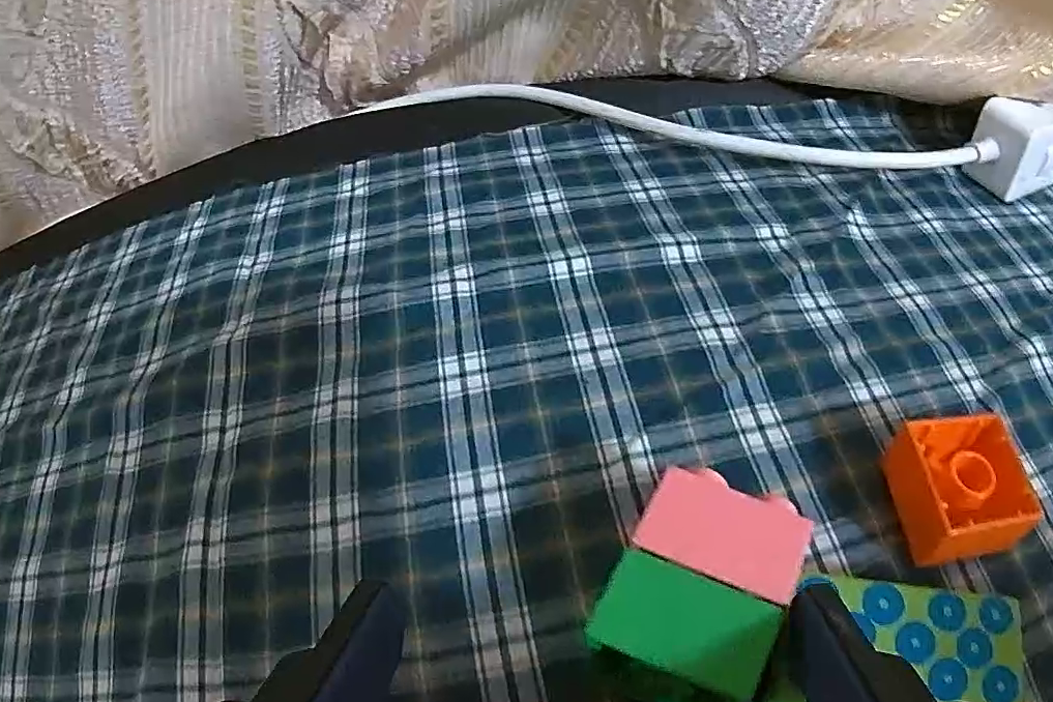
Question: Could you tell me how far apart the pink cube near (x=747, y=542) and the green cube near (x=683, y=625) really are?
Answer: 21 millimetres

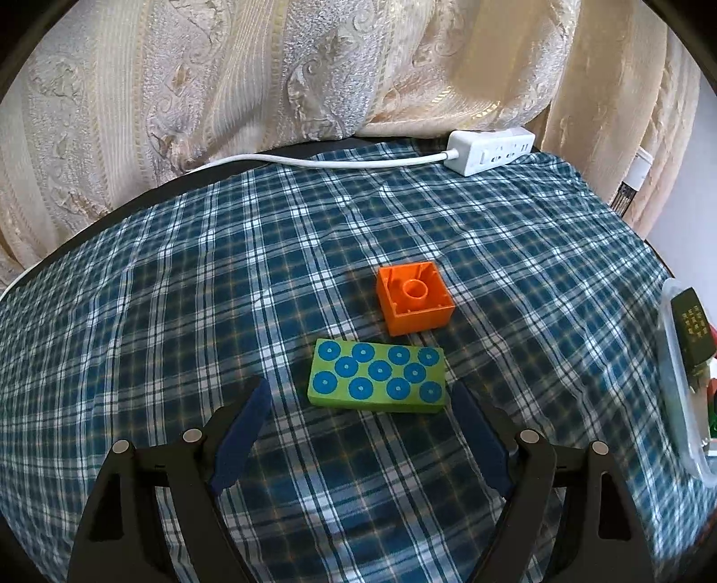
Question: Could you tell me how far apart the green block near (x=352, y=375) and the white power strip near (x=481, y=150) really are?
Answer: 263 millimetres

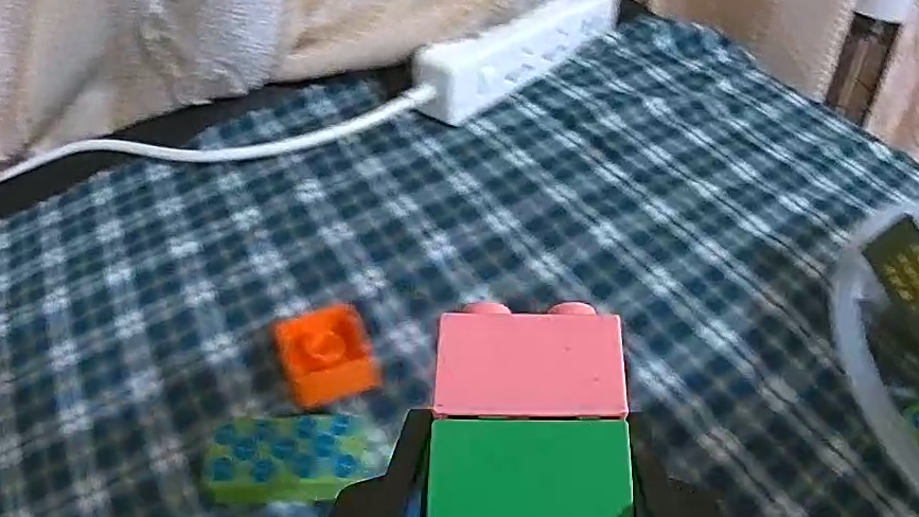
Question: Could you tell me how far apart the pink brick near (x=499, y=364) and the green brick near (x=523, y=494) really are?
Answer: 22 millimetres

